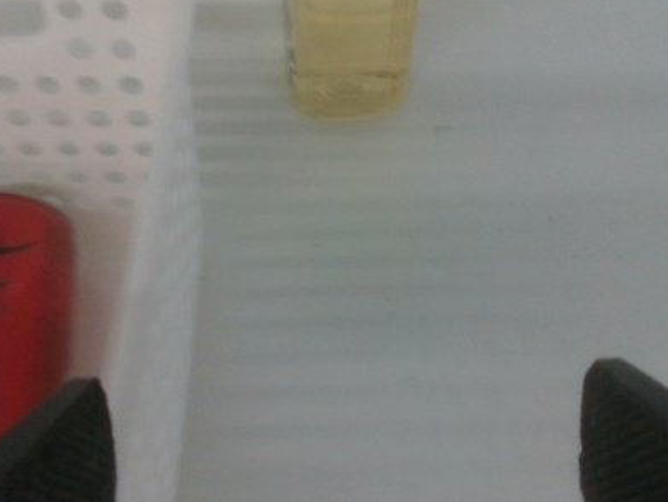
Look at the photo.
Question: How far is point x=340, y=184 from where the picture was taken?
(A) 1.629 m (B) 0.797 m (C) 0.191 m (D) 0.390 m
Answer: (D) 0.390 m

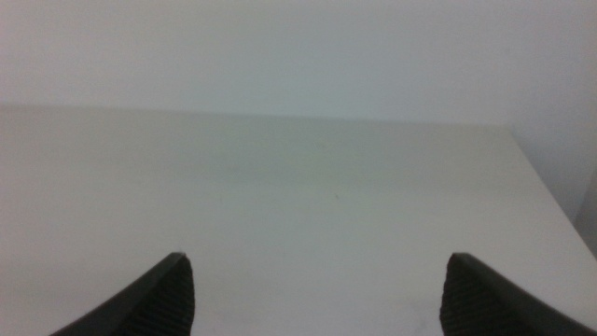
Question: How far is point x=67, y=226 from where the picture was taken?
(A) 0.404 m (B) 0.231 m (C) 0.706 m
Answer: (A) 0.404 m

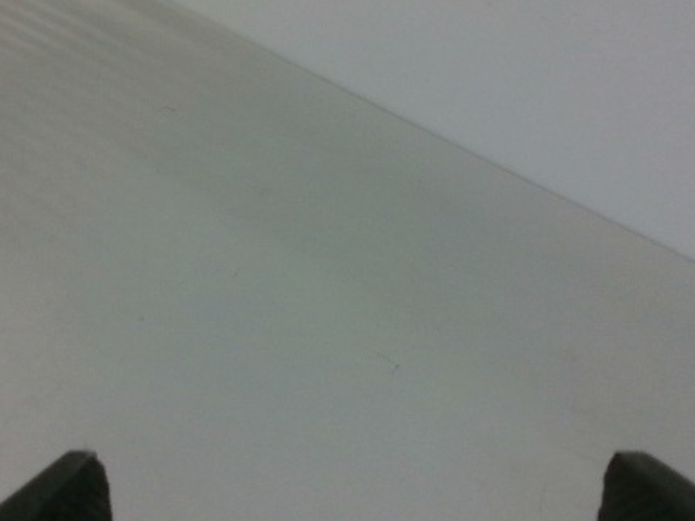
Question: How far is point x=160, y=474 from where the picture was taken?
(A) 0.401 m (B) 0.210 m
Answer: (A) 0.401 m

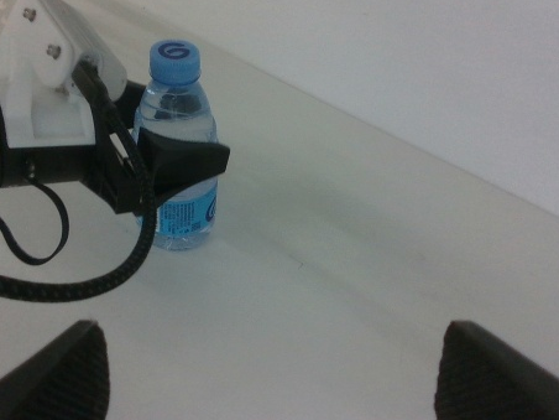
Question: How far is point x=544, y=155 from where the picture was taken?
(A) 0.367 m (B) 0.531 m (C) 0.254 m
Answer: (B) 0.531 m

